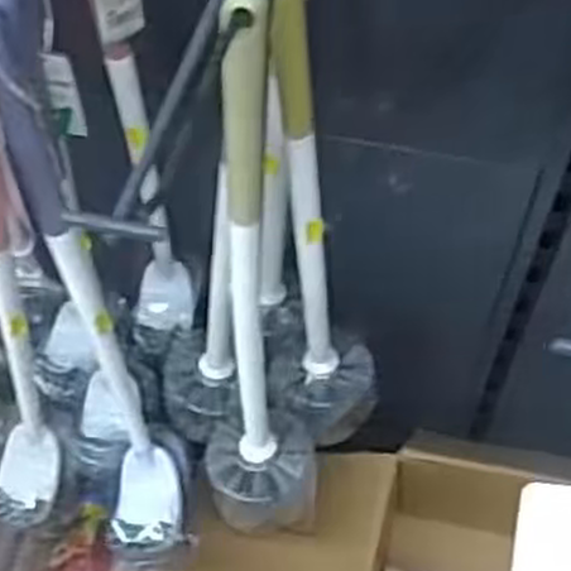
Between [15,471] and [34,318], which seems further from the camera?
[34,318]

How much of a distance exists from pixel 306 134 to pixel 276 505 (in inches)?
12.32

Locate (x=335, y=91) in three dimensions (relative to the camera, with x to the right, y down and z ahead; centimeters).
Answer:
(4.5, -17.7, 94.3)

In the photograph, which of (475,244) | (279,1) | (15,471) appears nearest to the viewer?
(279,1)

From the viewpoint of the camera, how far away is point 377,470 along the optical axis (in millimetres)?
905

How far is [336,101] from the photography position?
952mm

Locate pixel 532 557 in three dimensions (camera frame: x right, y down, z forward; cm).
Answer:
(9.1, 10.1, 37.2)

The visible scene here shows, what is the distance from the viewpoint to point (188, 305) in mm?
924

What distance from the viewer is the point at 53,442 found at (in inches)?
32.47

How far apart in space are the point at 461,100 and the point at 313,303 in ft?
0.68

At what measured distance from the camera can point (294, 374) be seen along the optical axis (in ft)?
2.79

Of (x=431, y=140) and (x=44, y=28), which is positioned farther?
(x=431, y=140)

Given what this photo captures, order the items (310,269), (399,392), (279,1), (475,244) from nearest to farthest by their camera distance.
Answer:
(279,1) → (310,269) → (475,244) → (399,392)

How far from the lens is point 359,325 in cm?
104.8

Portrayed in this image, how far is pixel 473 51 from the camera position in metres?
0.78

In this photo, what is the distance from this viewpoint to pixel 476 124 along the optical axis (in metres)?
0.83

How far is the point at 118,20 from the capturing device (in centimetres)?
67.3

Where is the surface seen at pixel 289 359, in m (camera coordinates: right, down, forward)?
(0.003, 0.064, 0.857)

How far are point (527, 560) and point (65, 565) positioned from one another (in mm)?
871

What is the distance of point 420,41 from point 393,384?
1.231 feet

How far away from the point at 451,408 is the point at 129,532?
0.39 meters

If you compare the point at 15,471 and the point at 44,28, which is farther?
the point at 15,471

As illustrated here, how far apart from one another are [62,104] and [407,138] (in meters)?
0.39
